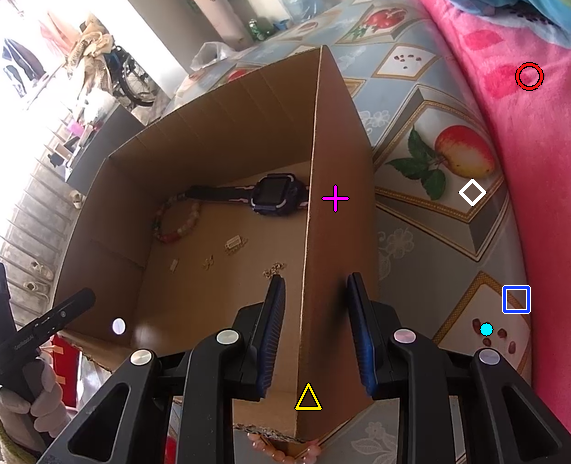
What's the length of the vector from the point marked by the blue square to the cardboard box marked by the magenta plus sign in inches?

5.4 inches.

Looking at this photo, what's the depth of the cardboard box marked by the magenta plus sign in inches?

5.5 inches.

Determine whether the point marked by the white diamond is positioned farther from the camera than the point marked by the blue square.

Yes.

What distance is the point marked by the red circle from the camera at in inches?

6.1 inches.

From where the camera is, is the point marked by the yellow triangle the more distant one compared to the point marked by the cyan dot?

No.

